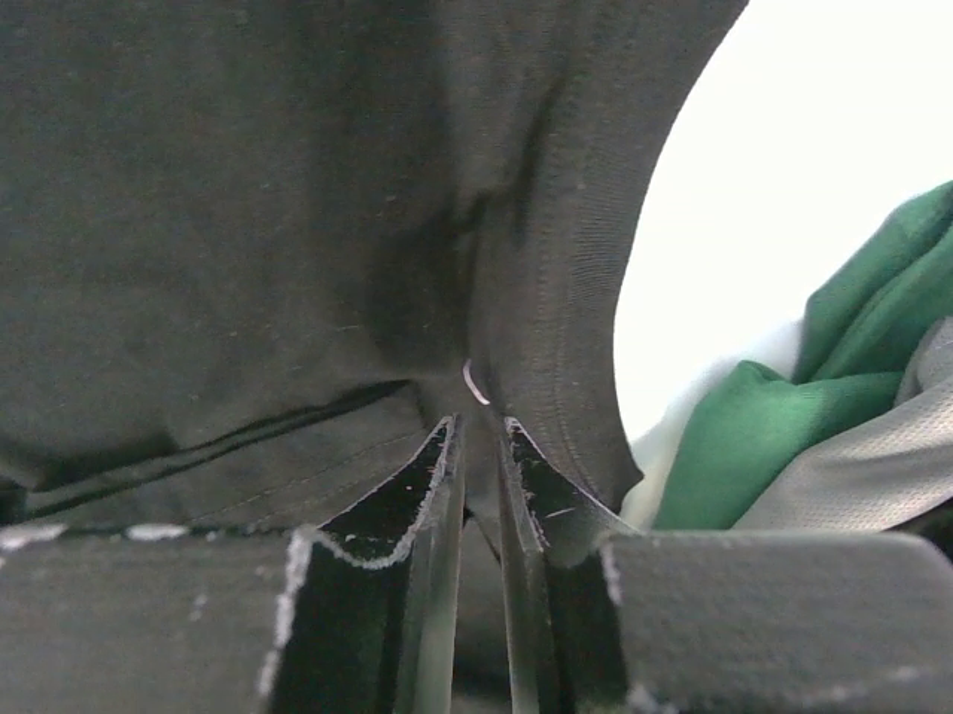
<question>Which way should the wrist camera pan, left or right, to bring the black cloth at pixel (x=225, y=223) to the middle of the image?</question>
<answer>left</answer>
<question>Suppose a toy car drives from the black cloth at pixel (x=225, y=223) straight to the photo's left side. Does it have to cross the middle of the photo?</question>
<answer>no</answer>
